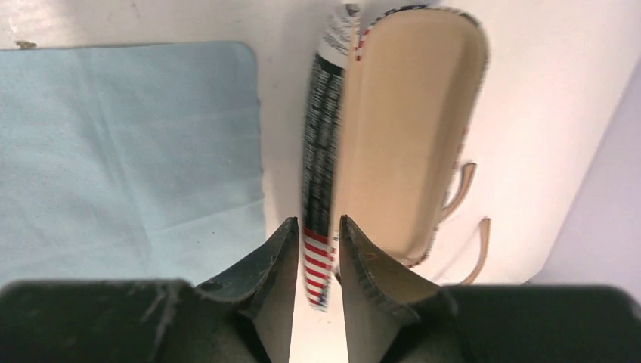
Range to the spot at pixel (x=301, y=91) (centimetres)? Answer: Estimated at 16.7cm.
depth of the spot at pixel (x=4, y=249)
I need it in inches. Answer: Somewhere near 5.3in.
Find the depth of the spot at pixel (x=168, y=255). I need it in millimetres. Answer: It's roughly 177mm from the lens.
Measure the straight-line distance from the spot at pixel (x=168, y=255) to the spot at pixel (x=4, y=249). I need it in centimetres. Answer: Roughly 6.6cm in a straight line.
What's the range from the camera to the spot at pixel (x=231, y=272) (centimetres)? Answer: The spot at pixel (x=231, y=272) sits about 8.3cm away.
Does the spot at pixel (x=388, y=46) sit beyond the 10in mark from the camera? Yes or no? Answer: No
